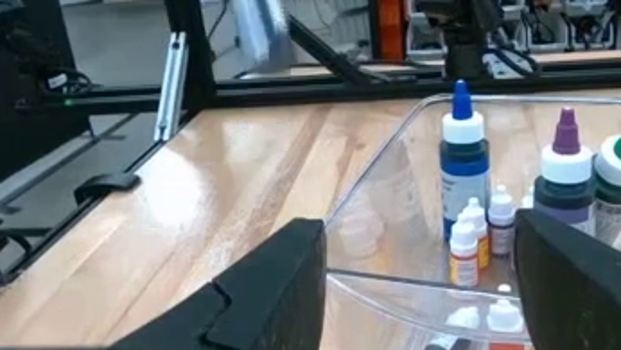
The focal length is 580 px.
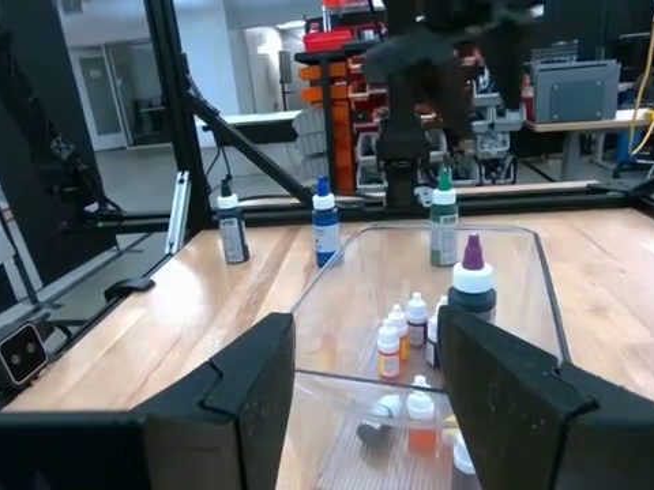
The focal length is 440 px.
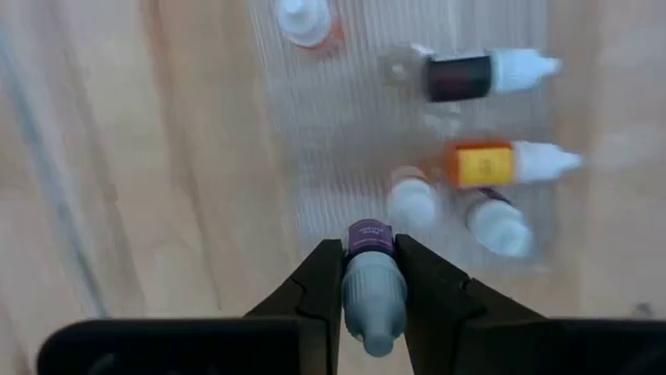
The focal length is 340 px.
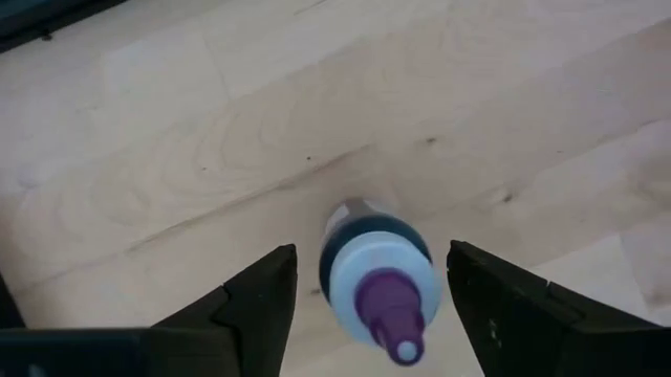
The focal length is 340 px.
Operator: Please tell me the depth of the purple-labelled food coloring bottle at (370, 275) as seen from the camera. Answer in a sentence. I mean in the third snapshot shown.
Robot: The distance from the camera to the purple-labelled food coloring bottle at (370, 275) is 8.1cm.
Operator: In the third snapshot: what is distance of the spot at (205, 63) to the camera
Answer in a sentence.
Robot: In camera coordinates, the spot at (205, 63) has a depth of 15.7cm.
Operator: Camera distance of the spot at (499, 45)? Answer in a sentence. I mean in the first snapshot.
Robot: The camera is separated from the spot at (499, 45) by 72.3cm.
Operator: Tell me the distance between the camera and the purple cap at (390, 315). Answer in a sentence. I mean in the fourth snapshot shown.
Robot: The photo places the purple cap at (390, 315) at a depth of 7.1cm.
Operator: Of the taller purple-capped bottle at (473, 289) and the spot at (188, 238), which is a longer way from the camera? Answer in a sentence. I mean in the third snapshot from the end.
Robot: In terms of distance to the camera, between the taller purple-capped bottle at (473, 289) and the spot at (188, 238) the larger belongs to the spot at (188, 238).
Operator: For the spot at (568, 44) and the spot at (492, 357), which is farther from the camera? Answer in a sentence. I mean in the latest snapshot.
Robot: Between the spot at (492, 357) and the spot at (568, 44), the one that lies farther from the camera is the spot at (568, 44).
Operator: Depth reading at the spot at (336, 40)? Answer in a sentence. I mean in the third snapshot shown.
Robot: Seen from the camera, the spot at (336, 40) lies at a depth of 14.8cm.
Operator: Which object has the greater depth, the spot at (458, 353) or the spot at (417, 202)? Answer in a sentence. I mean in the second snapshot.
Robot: Measured from the camera, the farther of the spot at (458, 353) and the spot at (417, 202) is the spot at (417, 202).
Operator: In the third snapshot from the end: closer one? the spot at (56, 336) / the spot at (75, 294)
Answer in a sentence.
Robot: Of the spot at (56, 336) and the spot at (75, 294), the shallower in depth is the spot at (56, 336).
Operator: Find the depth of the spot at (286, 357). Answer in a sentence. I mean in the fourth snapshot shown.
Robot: The depth at the spot at (286, 357) is 18.2cm.
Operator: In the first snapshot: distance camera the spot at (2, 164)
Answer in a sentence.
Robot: The spot at (2, 164) sits 268.6cm from the camera.
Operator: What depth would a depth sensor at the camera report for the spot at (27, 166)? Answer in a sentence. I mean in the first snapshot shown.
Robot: The spot at (27, 166) is at a depth of 284.4cm.
